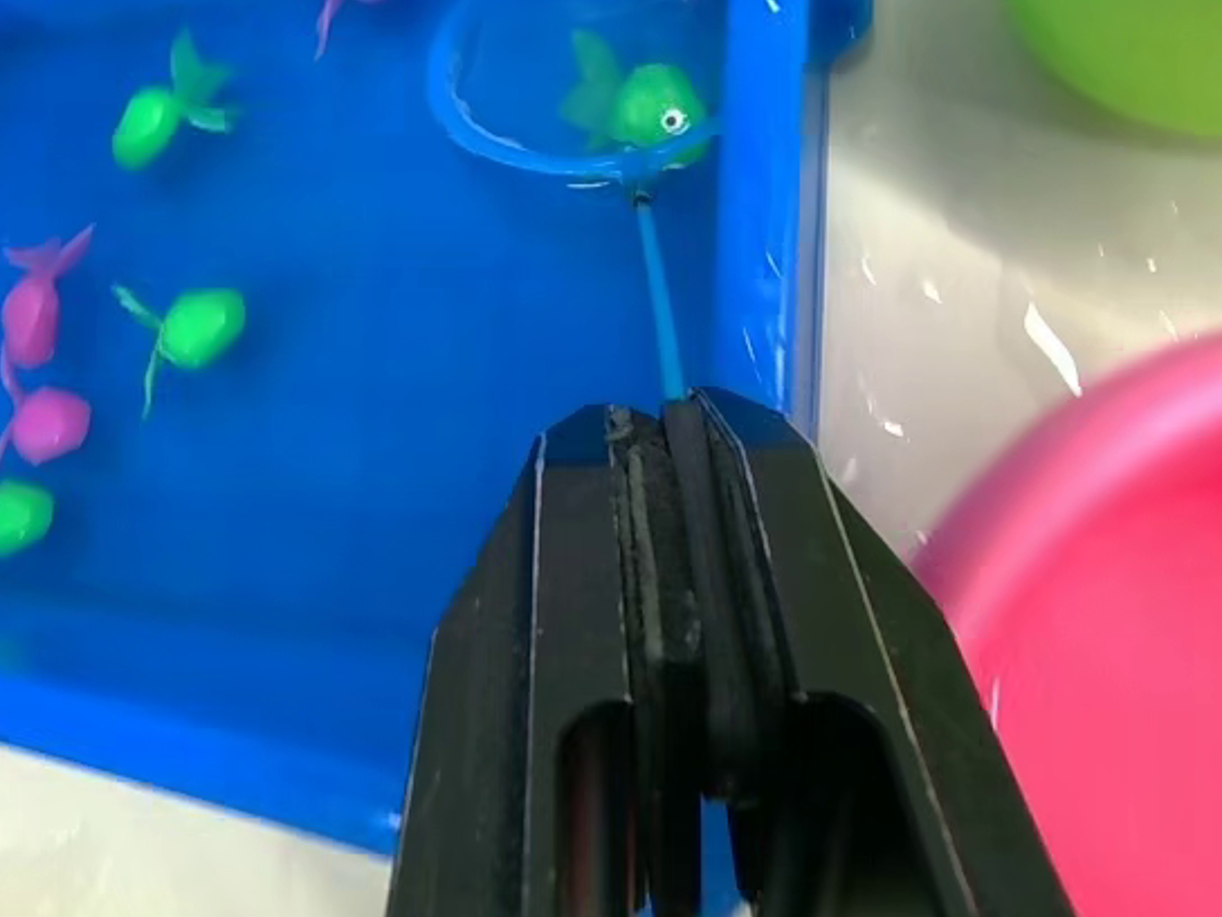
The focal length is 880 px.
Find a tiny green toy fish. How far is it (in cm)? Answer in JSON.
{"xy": [153, 115], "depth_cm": 22.4}
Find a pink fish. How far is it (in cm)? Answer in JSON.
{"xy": [32, 306], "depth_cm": 22.8}
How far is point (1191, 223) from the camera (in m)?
0.159
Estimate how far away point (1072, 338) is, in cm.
16.4
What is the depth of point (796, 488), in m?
0.070
